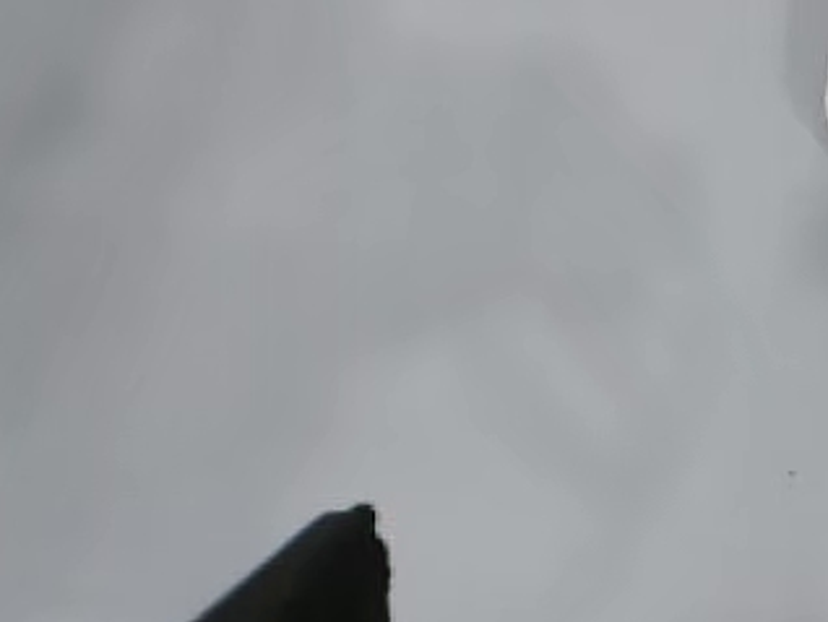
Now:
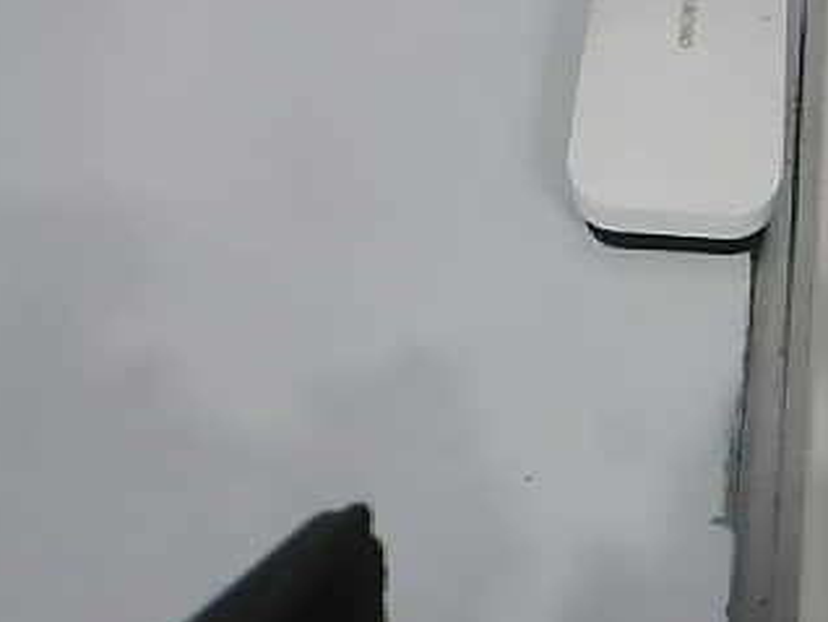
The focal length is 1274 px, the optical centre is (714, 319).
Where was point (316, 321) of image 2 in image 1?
[564, 285]
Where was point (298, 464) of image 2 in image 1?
[557, 452]
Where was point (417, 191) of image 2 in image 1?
[660, 121]
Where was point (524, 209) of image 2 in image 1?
[776, 141]
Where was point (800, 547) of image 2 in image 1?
out of view
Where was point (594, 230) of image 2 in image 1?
out of view
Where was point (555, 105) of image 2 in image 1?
[807, 1]
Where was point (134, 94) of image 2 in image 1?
[361, 12]
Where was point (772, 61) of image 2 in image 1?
out of view
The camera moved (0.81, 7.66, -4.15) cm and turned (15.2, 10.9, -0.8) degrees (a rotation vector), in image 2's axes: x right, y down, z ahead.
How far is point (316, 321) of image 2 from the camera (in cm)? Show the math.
Match in image 1: (564, 285)
Lens distortion: small
Without the rotation = (564, 285) rotated by (-15.2, -10.9, 0.8) degrees = (298, 632)
Shift in y = 632 − 321 = 311 px
Pixels from centre = 632 − 319 = 313 px
Depth = (focal length × move down − pixels from centre × move ahead) ÷ shift = (1274 × 7.66 − 313 × (-4.15)) ÷ 311 = (9758.84 − (-1298.95)) ÷ 311 = 11057.79 ÷ 311 = 35.6 cm
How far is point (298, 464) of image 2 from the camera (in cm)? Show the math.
Match in image 1: (557, 452)
Lens distortion: small
Without the rotation = (557, 452) rotated by (-15.2, -10.9, 0.8) degrees = (276, 824)
Shift in y = 824 − 464 = 360 px
Pixels from centre = 824 − 319 = 505 px
Depth = (focal length × move down − pixels from centre × move ahead) ÷ shift = (1274 × 7.66 − 505 × (-4.15)) ÷ 360 = (9758.84 − (-2095.75)) ÷ 360 = 11854.59 ÷ 360 = 32.9 cm
